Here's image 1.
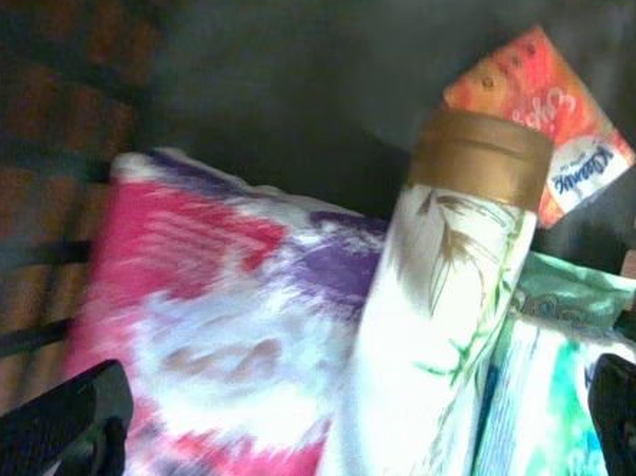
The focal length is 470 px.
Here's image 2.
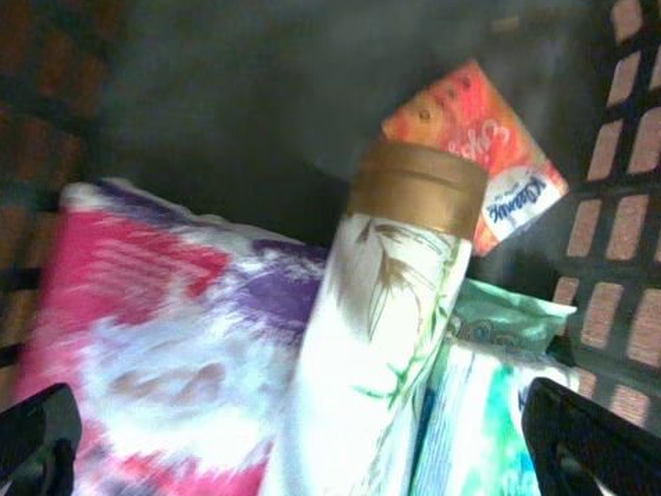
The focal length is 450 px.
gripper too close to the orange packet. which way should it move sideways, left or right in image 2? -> left
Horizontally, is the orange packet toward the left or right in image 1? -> right
